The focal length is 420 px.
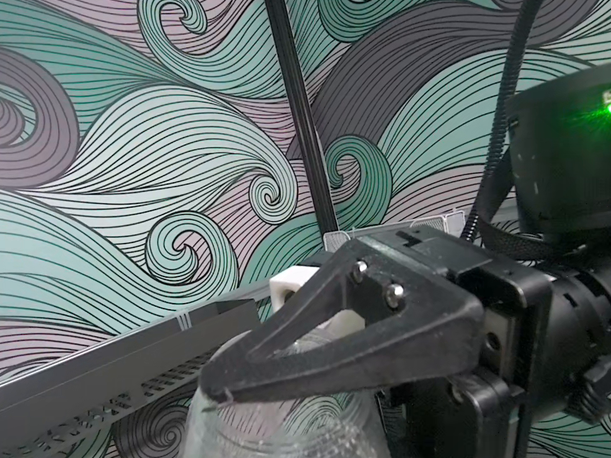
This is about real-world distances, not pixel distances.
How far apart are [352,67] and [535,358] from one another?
76.9 cm

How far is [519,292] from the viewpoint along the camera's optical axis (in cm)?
11.8

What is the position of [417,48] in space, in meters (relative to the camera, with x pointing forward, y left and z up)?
(0.731, -0.189, 0.278)

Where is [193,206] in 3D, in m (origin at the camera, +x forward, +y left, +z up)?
(0.719, 0.189, 0.032)

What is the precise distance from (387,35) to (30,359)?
0.722m

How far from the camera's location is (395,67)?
2.507 ft

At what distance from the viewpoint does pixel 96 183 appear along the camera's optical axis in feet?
2.039

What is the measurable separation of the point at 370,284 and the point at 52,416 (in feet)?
1.340

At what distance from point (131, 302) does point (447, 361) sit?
597 millimetres

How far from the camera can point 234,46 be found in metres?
0.831

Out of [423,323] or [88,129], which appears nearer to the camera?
[423,323]

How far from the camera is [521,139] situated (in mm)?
185

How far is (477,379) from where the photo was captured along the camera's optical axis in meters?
0.128

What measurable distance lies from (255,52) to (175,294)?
475 millimetres

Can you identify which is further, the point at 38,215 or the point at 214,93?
the point at 214,93

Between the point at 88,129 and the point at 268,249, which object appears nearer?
the point at 88,129

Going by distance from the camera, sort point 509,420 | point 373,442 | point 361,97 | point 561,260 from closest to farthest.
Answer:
point 373,442, point 509,420, point 561,260, point 361,97

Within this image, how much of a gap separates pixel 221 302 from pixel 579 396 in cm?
57.5

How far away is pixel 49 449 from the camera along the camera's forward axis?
0.397m

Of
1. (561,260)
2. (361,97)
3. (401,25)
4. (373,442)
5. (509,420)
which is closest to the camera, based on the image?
(373,442)

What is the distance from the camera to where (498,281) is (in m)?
0.124

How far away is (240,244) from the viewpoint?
76.8 cm

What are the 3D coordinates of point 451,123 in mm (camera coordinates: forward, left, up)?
(708, -243, 160)
